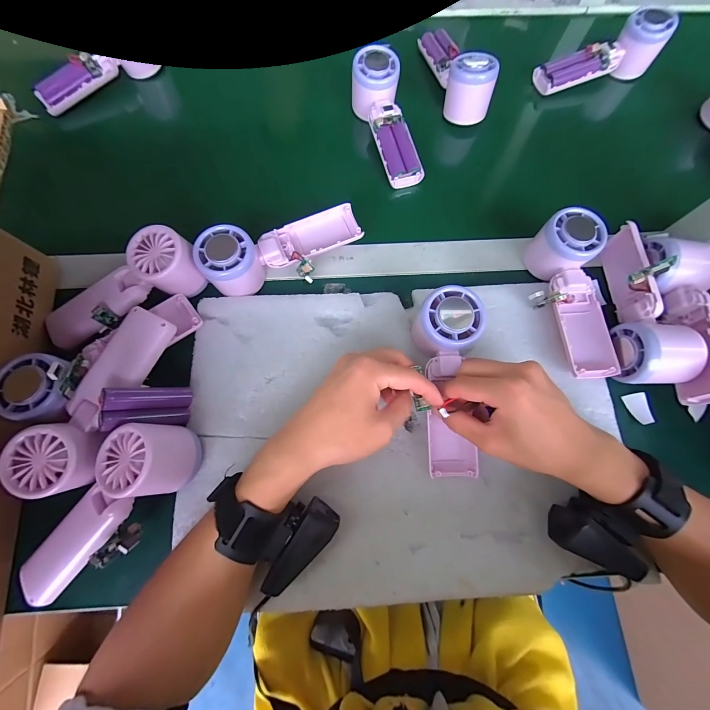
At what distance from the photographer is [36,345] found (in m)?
0.309

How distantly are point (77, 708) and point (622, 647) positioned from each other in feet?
4.003

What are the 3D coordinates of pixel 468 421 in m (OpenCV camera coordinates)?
(0.092, 0.054, 0.258)

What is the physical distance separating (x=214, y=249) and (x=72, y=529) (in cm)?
26.3

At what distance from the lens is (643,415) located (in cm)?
31.2

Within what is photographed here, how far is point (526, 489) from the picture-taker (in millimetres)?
283

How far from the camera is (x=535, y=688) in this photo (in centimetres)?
34.2

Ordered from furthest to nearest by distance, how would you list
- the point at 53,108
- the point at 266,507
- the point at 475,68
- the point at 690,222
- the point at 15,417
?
the point at 53,108
the point at 475,68
the point at 690,222
the point at 15,417
the point at 266,507

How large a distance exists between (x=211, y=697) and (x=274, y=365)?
40.18 inches

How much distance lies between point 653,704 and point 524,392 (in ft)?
3.766

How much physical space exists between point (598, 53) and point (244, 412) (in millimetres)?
634

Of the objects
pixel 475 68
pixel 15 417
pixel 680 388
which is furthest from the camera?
pixel 475 68

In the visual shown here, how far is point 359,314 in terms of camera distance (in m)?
0.331

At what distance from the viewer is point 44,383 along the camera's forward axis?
26.0cm

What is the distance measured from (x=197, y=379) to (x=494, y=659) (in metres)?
0.421

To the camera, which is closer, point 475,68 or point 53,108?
point 475,68

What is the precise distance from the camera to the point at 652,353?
0.274m

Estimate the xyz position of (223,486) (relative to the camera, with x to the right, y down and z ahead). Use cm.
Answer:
(-9.6, 9.6, 23.2)

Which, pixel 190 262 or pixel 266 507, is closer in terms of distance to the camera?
pixel 266 507

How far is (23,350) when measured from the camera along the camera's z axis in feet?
0.966

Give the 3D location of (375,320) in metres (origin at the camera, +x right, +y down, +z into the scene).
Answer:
(0.021, -0.035, 0.329)

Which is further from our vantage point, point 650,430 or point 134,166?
point 134,166

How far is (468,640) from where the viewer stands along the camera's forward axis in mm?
347
